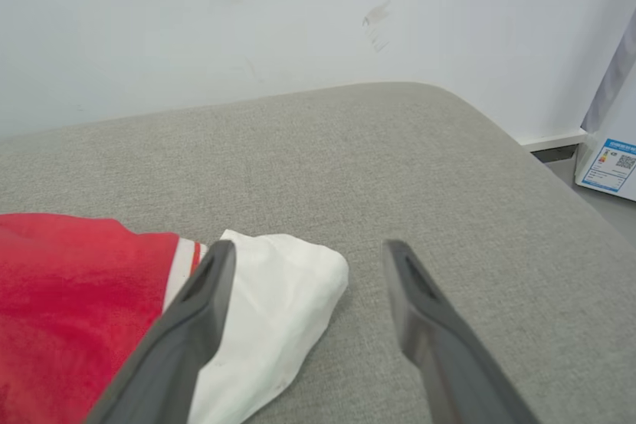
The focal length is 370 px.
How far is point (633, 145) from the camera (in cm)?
66.0
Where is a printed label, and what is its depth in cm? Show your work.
Position in the image: (611, 167)
Endpoints: (600, 187), (627, 144)
Apparent size = √((627 - 600)² + (187 - 144)²) = 51 px
Actual size ≈ 9.2 cm
Distance from the camera = focal length × actual size / apparent size = 370 × 9.2 / 51 = 66.7 cm
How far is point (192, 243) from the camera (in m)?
0.213
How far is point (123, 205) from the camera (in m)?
0.281
